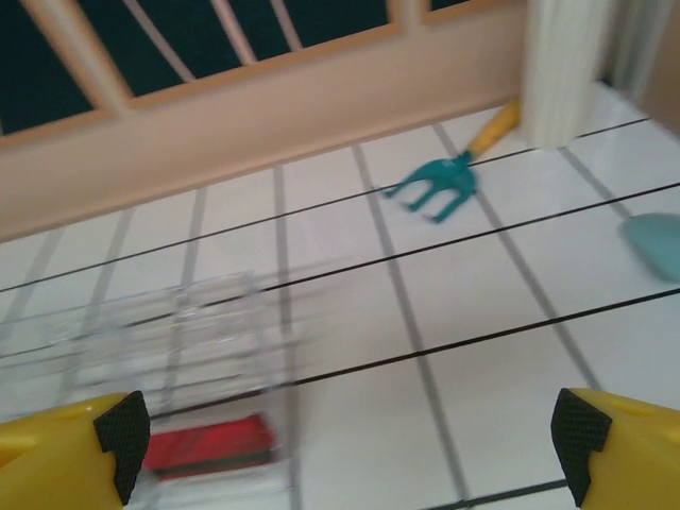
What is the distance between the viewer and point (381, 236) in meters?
0.396

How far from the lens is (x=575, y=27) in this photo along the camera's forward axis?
342 mm

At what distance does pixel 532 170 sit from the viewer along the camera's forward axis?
410 millimetres

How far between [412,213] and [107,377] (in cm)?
31.0

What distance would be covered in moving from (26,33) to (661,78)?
0.675 m

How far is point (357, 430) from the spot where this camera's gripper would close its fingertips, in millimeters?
201

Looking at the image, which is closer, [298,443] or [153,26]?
[298,443]

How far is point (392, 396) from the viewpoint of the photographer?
11.33 inches

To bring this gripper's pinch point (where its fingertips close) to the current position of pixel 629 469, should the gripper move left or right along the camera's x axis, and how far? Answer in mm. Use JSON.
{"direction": "right", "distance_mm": 46}

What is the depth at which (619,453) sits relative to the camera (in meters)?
0.072

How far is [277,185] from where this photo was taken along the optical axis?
1.618 ft

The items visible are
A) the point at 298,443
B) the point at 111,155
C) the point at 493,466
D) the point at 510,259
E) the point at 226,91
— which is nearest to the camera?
the point at 493,466

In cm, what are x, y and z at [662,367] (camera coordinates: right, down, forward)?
(20.3, 6.8, 26.1)

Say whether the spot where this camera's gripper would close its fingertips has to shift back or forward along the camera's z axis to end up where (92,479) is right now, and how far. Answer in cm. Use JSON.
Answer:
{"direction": "back", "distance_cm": 1.8}

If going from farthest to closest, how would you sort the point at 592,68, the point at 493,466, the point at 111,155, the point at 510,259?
the point at 111,155
the point at 592,68
the point at 510,259
the point at 493,466

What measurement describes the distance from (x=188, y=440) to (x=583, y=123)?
474 millimetres

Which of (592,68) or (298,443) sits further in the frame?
(592,68)

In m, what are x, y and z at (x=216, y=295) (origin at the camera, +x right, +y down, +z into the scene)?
(-0.115, 0.034, 0.392)

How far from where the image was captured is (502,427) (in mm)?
259

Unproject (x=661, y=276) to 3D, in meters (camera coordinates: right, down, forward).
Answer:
(0.234, 0.013, 0.302)

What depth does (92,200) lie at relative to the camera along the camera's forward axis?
21.92 inches

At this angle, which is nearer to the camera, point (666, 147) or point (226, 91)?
point (666, 147)

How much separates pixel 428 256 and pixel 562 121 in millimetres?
194

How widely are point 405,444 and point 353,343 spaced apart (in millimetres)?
85

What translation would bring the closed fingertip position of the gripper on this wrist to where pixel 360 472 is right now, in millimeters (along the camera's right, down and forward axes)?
(11, 98, 166)

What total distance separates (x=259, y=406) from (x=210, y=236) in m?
0.216

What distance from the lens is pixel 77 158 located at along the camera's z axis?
20.44 inches
